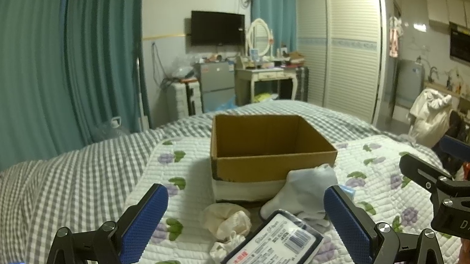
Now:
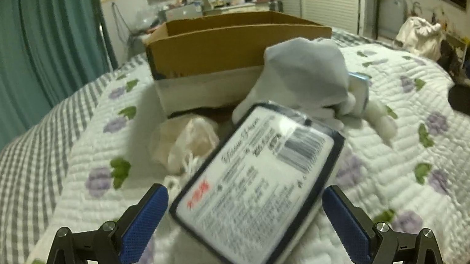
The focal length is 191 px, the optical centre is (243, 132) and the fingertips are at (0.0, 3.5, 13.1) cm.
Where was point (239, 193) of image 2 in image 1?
[263, 259]
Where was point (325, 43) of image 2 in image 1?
[328, 172]
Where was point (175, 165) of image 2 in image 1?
[222, 236]
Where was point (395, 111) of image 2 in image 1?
[376, 208]
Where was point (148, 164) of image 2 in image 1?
[197, 228]
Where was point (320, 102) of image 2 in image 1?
[317, 210]
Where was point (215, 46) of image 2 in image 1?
[259, 168]
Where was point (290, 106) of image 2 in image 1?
[297, 211]
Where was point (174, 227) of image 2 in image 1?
out of view
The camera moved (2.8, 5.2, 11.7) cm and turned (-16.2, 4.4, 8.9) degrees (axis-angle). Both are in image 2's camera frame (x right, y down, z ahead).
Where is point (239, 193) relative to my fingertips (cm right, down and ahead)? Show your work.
In image 1: (263, 259)
Lens distortion: too large to triangulate
Depth ≈ 11.0 cm
Right of the camera ≈ -0.3 cm
Down from the camera ≈ 3.7 cm
Offset = (right, down, depth) - fingertips = (-0.3, 3.7, 11.0) - (0.0, 3.5, 13.1) = (-0.3, 0.2, -2.1) cm
Would the fingertips close on that exact spot? yes
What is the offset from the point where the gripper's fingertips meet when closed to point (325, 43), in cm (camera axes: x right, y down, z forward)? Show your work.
In image 1: (328, 172)
Lens distortion: too large to triangulate
Depth ≈ 15.7 cm
Right of the camera ≈ 7.9 cm
Down from the camera ≈ -8.6 cm
Offset = (right, down, depth) - fingertips = (7.9, -8.6, 15.7) - (0.0, 3.5, 13.1) = (7.9, -12.1, 2.6) cm
Would the fingertips close on that exact spot? no
